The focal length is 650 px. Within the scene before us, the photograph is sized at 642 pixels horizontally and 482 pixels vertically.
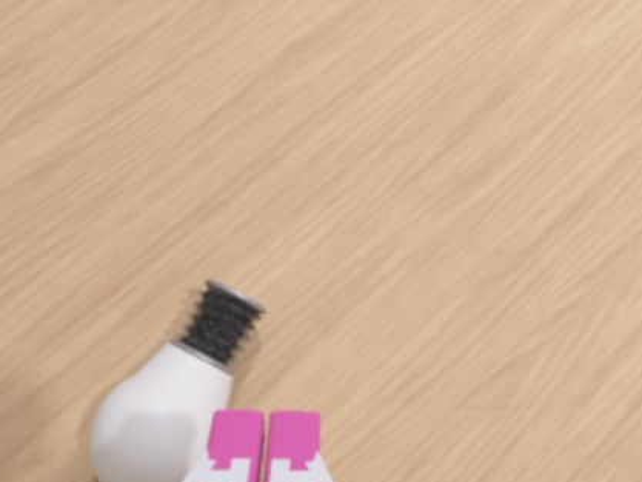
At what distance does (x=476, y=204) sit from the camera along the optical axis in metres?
0.266

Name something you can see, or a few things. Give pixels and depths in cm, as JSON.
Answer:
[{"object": "bulb", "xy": [171, 402], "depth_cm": 21.1}]

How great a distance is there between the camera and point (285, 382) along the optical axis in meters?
0.250

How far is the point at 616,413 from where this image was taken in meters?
0.239

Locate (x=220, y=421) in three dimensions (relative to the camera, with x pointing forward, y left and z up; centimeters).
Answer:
(11.8, 1.8, -3.2)

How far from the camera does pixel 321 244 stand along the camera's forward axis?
26.5 centimetres

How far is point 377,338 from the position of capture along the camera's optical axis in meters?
0.253

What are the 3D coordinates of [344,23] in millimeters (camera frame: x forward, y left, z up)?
(294, -11, 101)

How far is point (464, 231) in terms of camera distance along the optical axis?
0.861 ft

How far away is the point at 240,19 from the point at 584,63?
15.8 centimetres

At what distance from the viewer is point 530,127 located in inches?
10.79

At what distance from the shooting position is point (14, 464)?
0.248 meters

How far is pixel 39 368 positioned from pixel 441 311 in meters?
0.157
